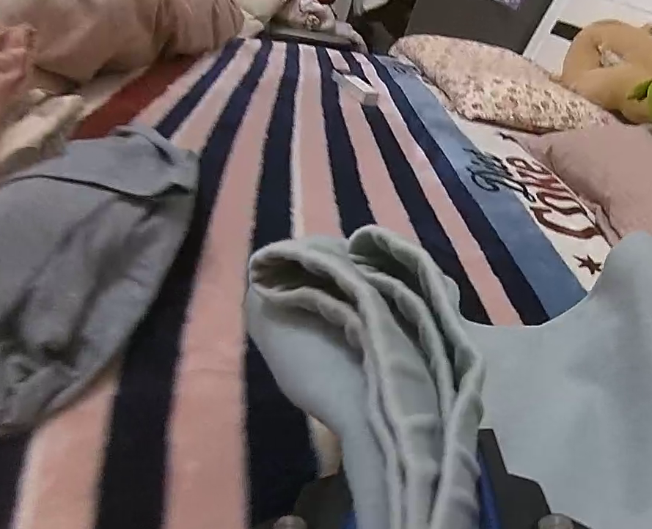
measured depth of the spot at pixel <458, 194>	47.9 centimetres
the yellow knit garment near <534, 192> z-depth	can't see any yellow knit garment
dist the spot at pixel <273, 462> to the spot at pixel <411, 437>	11.5 centimetres
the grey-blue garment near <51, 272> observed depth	20.1 centimetres
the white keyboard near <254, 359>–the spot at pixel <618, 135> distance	no white keyboard visible
